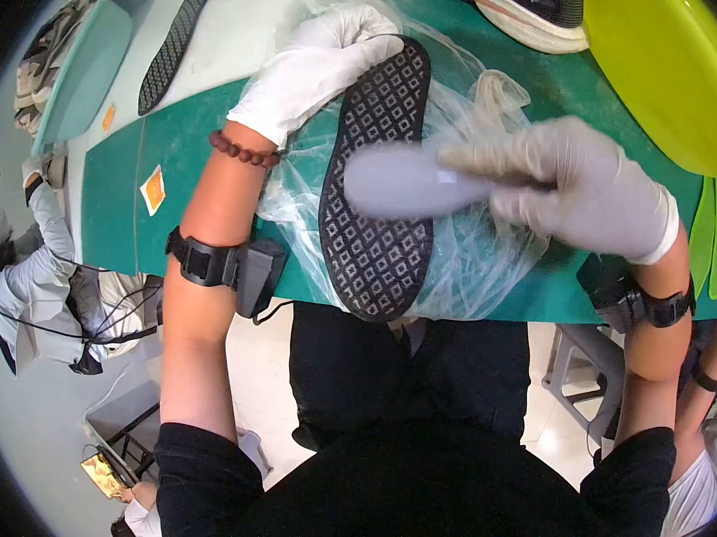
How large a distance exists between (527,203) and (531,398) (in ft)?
3.91

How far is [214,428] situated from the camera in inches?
7.19

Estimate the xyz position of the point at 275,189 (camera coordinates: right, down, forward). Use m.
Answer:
(-0.075, -0.070, 0.231)

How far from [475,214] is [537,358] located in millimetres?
1011

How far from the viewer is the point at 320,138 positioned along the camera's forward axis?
21.4 centimetres

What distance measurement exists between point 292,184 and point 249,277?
0.09 m

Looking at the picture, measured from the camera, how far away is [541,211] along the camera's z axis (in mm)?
133

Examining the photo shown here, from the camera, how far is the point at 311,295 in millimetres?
242

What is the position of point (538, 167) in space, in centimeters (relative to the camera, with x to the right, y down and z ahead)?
(9.6, -5.5, 11.8)

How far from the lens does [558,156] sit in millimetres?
104

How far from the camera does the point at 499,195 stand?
0.15m

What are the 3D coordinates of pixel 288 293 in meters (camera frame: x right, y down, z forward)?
(-0.065, 0.023, 0.248)

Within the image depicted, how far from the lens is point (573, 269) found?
189 mm

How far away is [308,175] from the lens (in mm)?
222

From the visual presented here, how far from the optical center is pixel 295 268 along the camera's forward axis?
24.1 centimetres

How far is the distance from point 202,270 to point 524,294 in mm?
269
